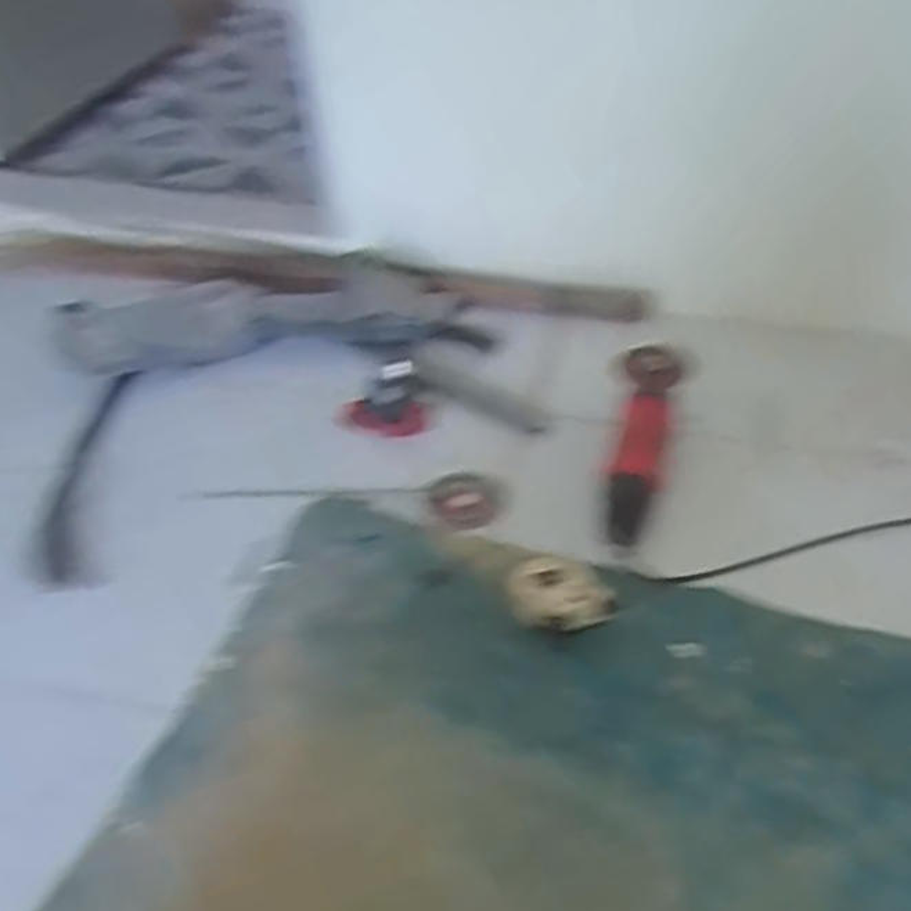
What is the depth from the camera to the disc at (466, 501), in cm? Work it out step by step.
Opposite edges: (425, 500), (507, 500)
Actual span across the view ≈ 9.1 cm
Span in pixels = 507 − 425 = 82 px
Focal length ≈ 940 px
Depth = focal length × actual span / span in pixels = 940 × 9.1 / 82 = 104.3 cm
